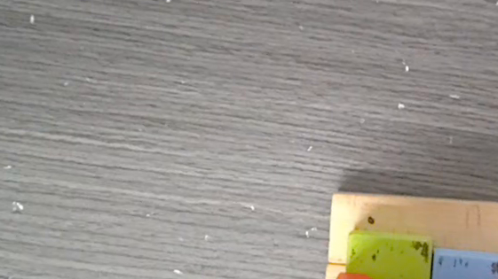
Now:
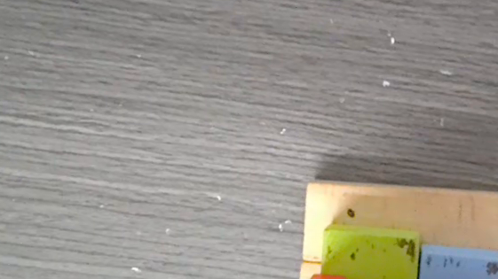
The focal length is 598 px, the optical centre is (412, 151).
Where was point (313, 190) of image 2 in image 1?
[338, 200]
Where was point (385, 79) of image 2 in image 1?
[400, 102]
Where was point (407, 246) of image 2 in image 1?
[421, 249]
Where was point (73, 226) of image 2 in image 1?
[122, 233]
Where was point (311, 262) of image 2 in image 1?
[335, 264]
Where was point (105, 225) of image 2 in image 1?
[150, 232]
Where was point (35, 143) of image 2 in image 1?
[89, 160]
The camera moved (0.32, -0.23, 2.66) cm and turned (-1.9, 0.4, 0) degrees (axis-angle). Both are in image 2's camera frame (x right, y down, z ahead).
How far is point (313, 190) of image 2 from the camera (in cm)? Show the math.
Same point in image 1: (338, 200)
Lens distortion: small
Corrected for the turn = (338, 200) rotated by (1.9, -0.4, 0) degrees = (334, 180)
Shift in x = 334 - 313 = 21 px
Pixels from centre = 334 - 412 = -78 px
Depth = (focal length * move right - pixels from centre * move ahead) / shift = (598 * 0.32 - (-78) * 2.66) / 21 = (191.36 - (-207.48)) / 21 = 398.84 / 21 = 19.0 cm
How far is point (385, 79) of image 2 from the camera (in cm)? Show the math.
Same point in image 1: (400, 102)
Lens distortion: small
Corrected for the turn = (400, 102) rotated by (1.9, -0.4, 0) degrees = (396, 82)
Shift in x = 396 - 385 = 11 px
Pixels from centre = 396 - 412 = -16 px
Depth = (focal length * move right - pixels from centre * move ahead) / shift = (598 * 0.32 - (-16) * 2.66) / 11 = (191.36 - (-42.56)) / 11 = 233.92 / 11 = 21.3 cm
